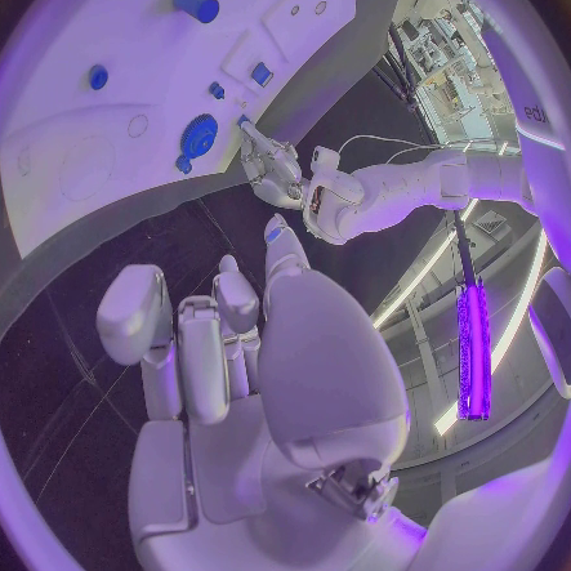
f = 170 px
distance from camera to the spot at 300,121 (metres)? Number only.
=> 0.49
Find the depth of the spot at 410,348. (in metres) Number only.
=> 2.41
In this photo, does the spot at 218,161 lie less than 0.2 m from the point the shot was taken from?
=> no
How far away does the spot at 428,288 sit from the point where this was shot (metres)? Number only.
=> 2.67
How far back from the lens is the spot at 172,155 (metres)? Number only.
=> 0.19
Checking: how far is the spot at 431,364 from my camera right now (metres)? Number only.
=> 1.84
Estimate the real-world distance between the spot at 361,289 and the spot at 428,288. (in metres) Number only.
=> 2.61
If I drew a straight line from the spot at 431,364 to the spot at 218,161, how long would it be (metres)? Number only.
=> 2.86
